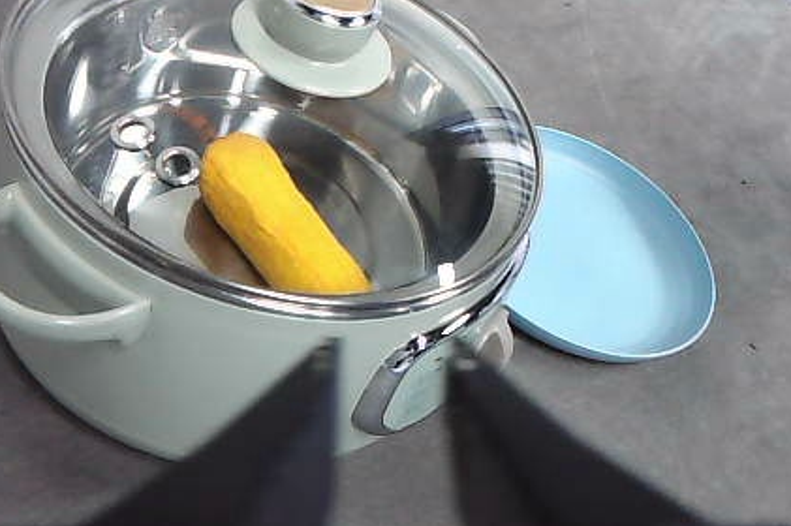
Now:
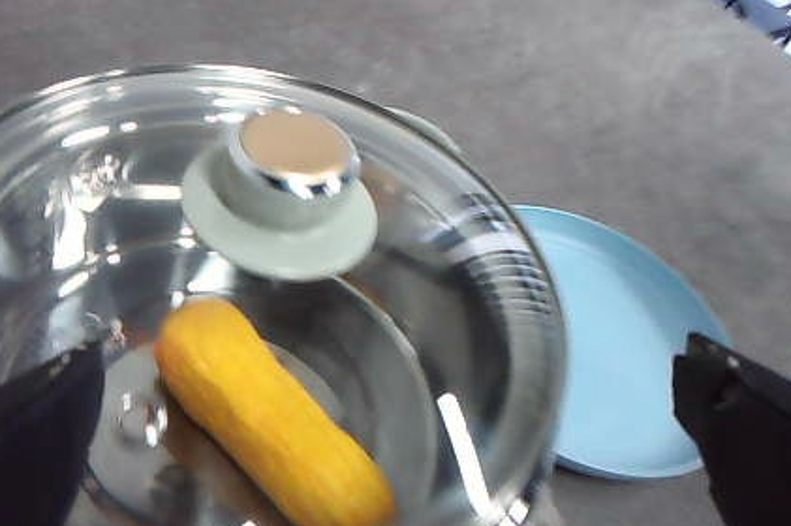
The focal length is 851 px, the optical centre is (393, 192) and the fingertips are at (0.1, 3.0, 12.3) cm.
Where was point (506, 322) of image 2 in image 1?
[492, 177]
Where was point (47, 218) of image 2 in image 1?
[125, 49]
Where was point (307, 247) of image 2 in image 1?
[331, 73]
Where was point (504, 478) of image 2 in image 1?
[462, 280]
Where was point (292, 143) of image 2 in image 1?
out of view
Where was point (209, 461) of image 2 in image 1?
[230, 261]
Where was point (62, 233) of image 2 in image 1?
[135, 61]
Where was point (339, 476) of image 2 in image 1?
[334, 277]
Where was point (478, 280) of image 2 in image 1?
[474, 144]
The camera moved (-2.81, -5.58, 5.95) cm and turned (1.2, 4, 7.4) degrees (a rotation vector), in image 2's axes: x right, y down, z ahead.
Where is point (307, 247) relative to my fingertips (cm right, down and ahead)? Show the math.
In image 1: (331, 73)
Lens distortion: small
Corrected for the turn = (331, 73) rotated by (-1.2, -4, -7.4) degrees = (257, 103)
Parallax in y = 103 - 247 = -144 px
Pixels from centre = 103 - 192 = -89 px
Depth = (focal length * move down - pixels from centre * move ahead) / parallax = (851 * (-5.58) - (-89) * 5.95) / (-144) = (-4748.58 - (-529.55)) / (-144) = -4219.03 / (-144) = 29.3 cm
Right of the camera = (x - centre x) * depth / focal length = (307 - 393) * 29.3 / 851 = -3.0 cm
Down from the camera = (y - centre y) * depth / focal length = (247 - 192) * 29.3 / 851 = 1.9 cm
From the fingertips = (right, down, depth) - fingertips = (-3.0, 1.9, 29.3) - (0.1, 3.0, 12.3) = (-3.1, -1.1, 17.0) cm
Is that point where the fingertips would close? no
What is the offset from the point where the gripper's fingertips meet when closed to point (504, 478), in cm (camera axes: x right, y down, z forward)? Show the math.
In image 1: (462, 280)
Lens distortion: small
Corrected for the turn = (462, 280) rotated by (-1.2, -4, -7.4) degrees = (415, 292)
Parallax in y = 292 - 478 = -186 px
Pixels from centre = 292 - 192 = 100 px
Depth = (focal length * move down - pixels from centre * move ahead) / parallax = (851 * (-5.58) - 100 * 5.95) / (-186) = (-4748.58 - 595) / (-186) = -5343.58 / (-186) = 28.7 cm
Right of the camera = (x - centre x) * depth / focal length = (504 - 393) * 28.7 / 851 = 3.7 cm
Down from the camera = (y - centre y) * depth / focal length = (478 - 192) * 28.7 / 851 = 9.6 cm
From the fingertips = (right, down, depth) - fingertips = (3.7, 9.6, 28.7) - (0.1, 3.0, 12.3) = (3.6, 6.6, 16.4) cm
Is that point where the fingertips would close? no
